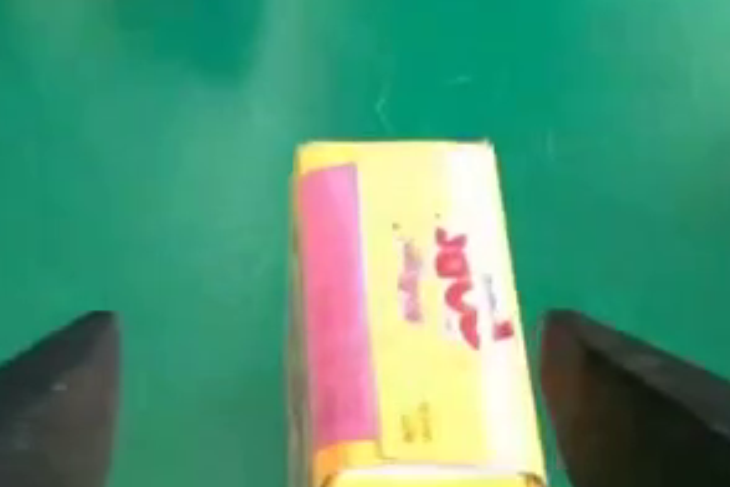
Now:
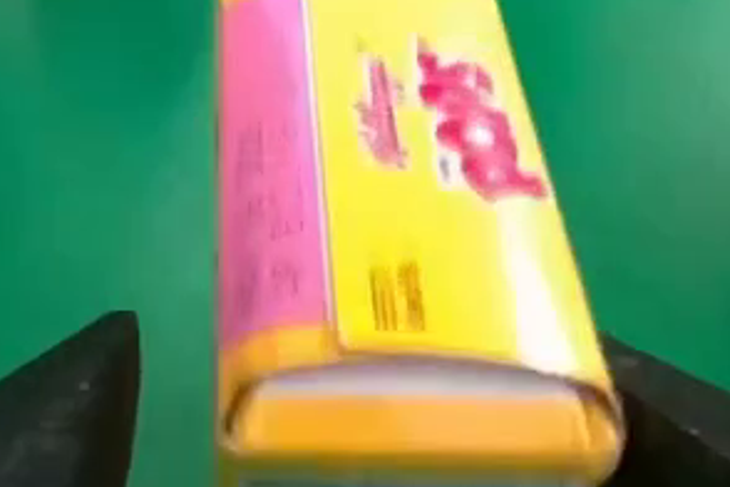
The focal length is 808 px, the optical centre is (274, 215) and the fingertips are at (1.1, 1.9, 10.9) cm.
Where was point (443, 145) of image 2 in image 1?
[448, 307]
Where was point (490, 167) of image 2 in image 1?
[477, 322]
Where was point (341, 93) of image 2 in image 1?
[384, 268]
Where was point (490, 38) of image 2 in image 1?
[487, 201]
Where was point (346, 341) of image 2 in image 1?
[387, 452]
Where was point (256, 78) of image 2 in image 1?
[326, 251]
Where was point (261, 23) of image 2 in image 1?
[329, 202]
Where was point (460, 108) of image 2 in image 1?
[461, 274]
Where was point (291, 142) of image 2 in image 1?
[352, 309]
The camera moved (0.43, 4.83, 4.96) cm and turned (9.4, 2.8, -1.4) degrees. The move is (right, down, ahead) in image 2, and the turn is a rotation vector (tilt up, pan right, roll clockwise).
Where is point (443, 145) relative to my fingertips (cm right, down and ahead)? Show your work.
Match in image 1: (448, 307)
Lens distortion: small
Without the rotation = (448, 307) rotated by (-9.4, -2.8, 1.4) degrees = (408, 447)
Shift in y = 447 - 145 = 302 px
Pixels from centre = 447 - 215 = 232 px
Depth = (focal length × move down - pixels from centre × move ahead) / shift = (808 × 4.83 - 232 × 4.96) / 302 = (3902.64 - 1150.72) / 302 = 2751.92 / 302 = 9.1 cm
Right of the camera = (x - centre x) × depth / focal length = (443 - 274) × 9.1 / 808 = 1.9 cm
Down from the camera = (y - centre y) × depth / focal length = (145 - 215) × 9.1 / 808 = -0.8 cm
From the fingertips = (right, down, depth) - fingertips = (1.9, -0.8, 9.1) - (1.1, 1.9, 10.9) = (0.8, -2.7, -1.8) cm
Would the fingertips close on that exact spot? no
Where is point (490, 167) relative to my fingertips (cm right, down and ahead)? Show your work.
Match in image 1: (477, 322)
Lens distortion: small
Without the rotation = (477, 322) rotated by (-9.4, -2.8, 1.4) degrees = (438, 464)
Shift in y = 464 - 167 = 297 px
Pixels from centre = 464 - 215 = 249 px
Depth = (focal length × move down - pixels from centre × move ahead) / shift = (808 × 4.83 - 249 × 4.96) / 297 = (3902.64 - 1235.04) / 297 = 2667.6 / 297 = 9.0 cm
Right of the camera = (x - centre x) × depth / focal length = (490 - 274) × 9.0 / 808 = 2.4 cm
Down from the camera = (y - centre y) × depth / focal length = (167 - 215) × 9.0 / 808 = -0.5 cm
From the fingertips = (right, down, depth) - fingertips = (2.4, -0.5, 9.0) - (1.1, 1.9, 10.9) = (1.3, -2.4, -1.9) cm
Would the fingertips close on that exact spot? no
